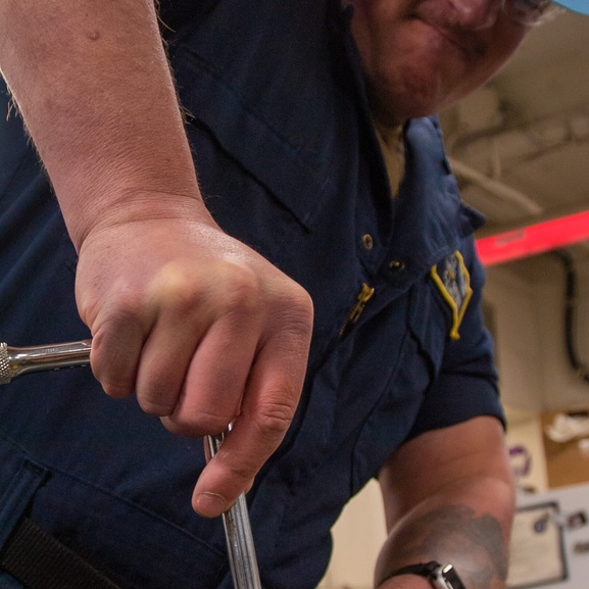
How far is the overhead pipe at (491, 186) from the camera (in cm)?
379.3
